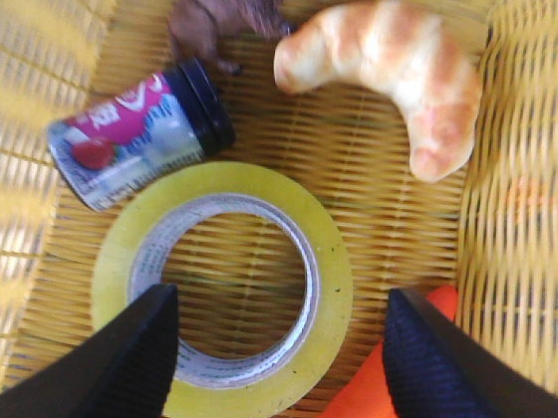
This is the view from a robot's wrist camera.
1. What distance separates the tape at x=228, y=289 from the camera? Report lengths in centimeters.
26.2 centimeters.
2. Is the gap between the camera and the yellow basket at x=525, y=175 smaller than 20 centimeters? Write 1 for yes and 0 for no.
0
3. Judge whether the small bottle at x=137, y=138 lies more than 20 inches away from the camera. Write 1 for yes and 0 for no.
0
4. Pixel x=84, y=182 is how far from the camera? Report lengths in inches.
8.7 inches.
